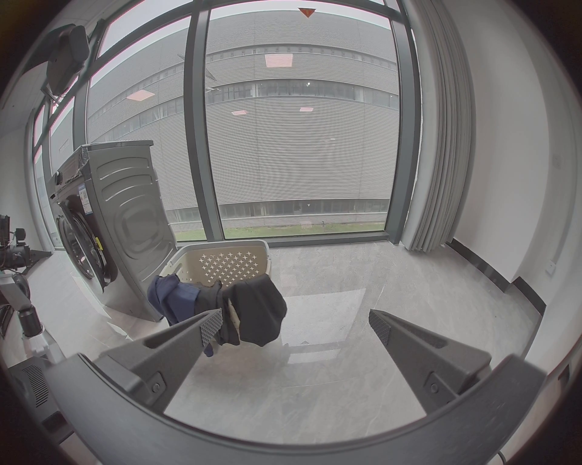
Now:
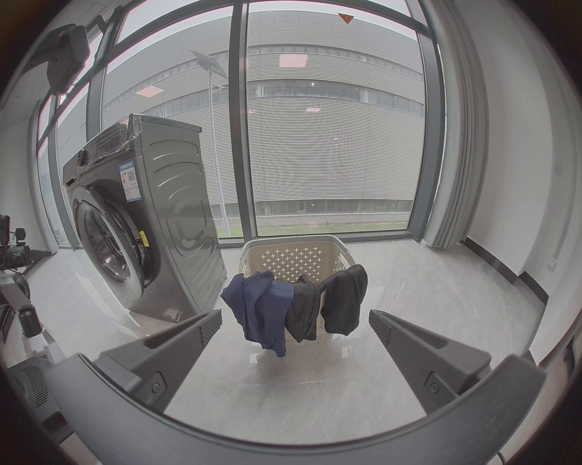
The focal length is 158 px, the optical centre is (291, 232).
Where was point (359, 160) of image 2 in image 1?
[322, 158]
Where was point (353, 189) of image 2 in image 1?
[318, 189]
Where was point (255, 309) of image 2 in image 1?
[166, 308]
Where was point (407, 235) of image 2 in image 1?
[384, 236]
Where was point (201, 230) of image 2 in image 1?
[153, 234]
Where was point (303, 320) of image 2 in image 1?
hidden
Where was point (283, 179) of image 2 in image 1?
[243, 182]
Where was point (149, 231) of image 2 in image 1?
[101, 238]
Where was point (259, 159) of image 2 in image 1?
[220, 163]
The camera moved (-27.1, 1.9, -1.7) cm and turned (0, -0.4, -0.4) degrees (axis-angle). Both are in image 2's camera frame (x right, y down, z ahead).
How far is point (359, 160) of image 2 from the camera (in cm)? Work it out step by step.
Match in image 1: (322, 158)
Lens distortion: too large to triangulate
Estimated depth ~ 104.5 cm
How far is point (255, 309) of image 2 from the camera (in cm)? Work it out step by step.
Match in image 1: (166, 308)
Lens distortion: too large to triangulate
Estimated depth ~ 37.5 cm
